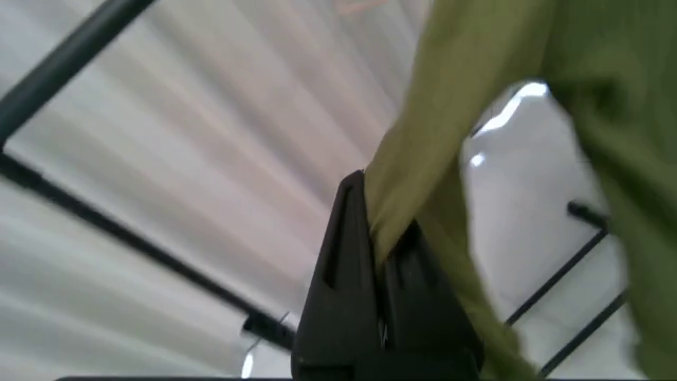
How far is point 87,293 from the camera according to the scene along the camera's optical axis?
107.5 centimetres

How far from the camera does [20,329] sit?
40.32 inches

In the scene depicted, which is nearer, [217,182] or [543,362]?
[543,362]

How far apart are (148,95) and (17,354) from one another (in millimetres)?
890

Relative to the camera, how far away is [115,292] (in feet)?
3.639

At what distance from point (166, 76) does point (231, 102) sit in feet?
0.603

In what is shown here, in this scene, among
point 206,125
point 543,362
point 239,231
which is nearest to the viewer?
point 543,362

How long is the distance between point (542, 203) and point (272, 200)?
3.036 feet

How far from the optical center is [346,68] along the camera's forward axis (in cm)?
113.3

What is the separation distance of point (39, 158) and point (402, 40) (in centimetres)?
109.0

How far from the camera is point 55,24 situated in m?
0.772

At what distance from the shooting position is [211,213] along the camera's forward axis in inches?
45.85

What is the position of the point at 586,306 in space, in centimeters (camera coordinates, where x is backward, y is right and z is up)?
(-90.1, 65.9, -29.9)

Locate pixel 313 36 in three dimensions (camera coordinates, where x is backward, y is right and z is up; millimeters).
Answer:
(-1048, -71, 479)

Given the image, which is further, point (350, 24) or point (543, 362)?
point (350, 24)

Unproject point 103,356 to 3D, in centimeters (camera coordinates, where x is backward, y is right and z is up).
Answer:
(-116.8, -80.2, -55.9)

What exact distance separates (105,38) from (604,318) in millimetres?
1177

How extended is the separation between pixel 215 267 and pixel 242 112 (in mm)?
566

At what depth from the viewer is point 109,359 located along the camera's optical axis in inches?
46.57

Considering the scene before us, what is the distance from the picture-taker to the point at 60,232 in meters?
0.962

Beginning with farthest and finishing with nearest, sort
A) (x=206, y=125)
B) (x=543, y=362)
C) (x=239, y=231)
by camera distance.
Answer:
(x=239, y=231) → (x=206, y=125) → (x=543, y=362)

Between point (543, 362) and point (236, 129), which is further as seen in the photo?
point (236, 129)

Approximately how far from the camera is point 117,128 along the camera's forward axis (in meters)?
0.928
